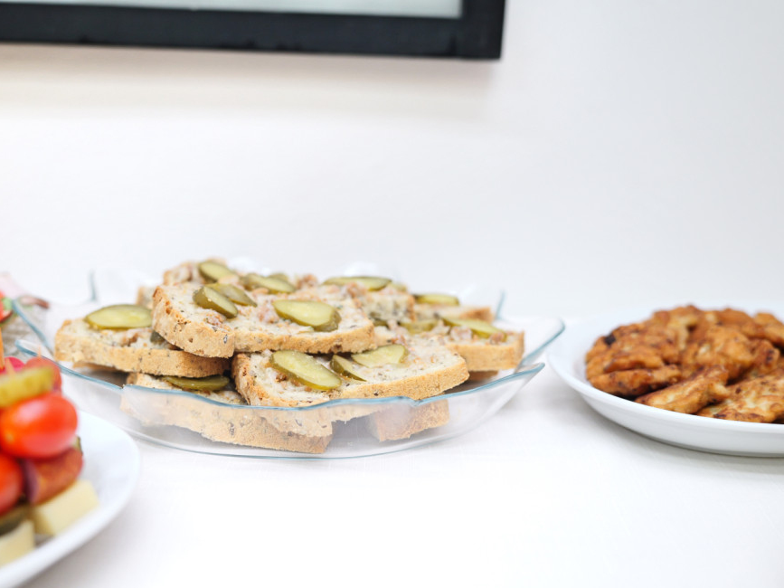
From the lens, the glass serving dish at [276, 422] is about 43.2 cm away.
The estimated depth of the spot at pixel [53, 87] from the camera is 67.9 cm.
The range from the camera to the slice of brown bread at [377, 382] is 45.6 cm.
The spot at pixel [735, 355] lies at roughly 48.9 cm from the camera.
